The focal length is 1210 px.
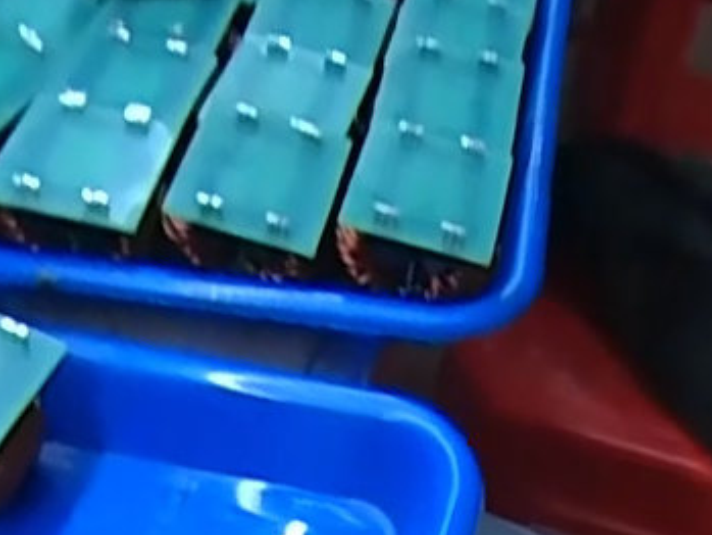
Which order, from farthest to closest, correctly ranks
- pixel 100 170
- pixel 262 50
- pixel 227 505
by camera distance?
1. pixel 262 50
2. pixel 100 170
3. pixel 227 505

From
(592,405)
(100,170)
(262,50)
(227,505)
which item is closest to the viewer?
(227,505)

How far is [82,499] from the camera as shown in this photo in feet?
1.08

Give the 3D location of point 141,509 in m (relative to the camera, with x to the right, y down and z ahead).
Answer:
(-0.056, 0.064, 0.328)

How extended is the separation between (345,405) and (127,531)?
65 mm

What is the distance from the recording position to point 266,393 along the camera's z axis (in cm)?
32.5

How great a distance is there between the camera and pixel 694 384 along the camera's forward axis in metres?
0.67

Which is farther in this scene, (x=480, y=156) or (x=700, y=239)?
(x=700, y=239)

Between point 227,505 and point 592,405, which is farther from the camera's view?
point 592,405

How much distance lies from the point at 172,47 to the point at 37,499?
163mm

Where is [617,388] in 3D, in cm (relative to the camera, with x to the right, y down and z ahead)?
(14.7, 6.9, 67.1)

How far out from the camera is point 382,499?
322mm

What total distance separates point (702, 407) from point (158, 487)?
411 millimetres

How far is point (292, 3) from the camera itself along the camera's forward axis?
43.7 cm

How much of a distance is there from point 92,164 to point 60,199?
0.02 m

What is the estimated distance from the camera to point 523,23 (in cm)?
45.0

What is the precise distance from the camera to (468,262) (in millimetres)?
345

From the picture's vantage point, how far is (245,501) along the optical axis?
1.068 ft

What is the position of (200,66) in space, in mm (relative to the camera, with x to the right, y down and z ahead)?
(-52, -68, 418)

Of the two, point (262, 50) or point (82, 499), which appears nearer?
point (82, 499)

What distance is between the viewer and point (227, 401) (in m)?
0.33

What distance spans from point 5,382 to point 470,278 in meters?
0.13

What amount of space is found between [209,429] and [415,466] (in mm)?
58
